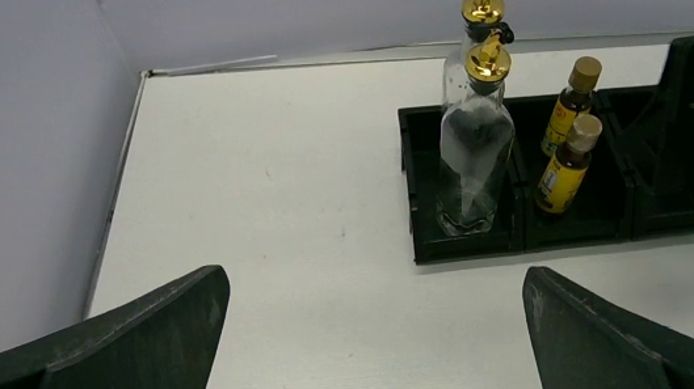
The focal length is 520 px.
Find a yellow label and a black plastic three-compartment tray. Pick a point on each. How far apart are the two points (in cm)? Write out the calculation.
Yellow label: at (559, 185), depth ~ 55.7 cm
Black plastic three-compartment tray: at (614, 208), depth ~ 57.7 cm
Offset in the image plane ~ 7.4 cm
Depth offset = 57.7 - 55.7 = 2.0 cm
Distance = sqrt(offset in the image plane**2 + depth offset**2) = sqrt(7.4**2 + 2.0**2) = 7.7 cm
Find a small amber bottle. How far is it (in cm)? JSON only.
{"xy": [576, 97], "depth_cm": 55.8}
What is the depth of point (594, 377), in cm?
9.8
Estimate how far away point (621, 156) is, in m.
0.566
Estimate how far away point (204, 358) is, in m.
0.131
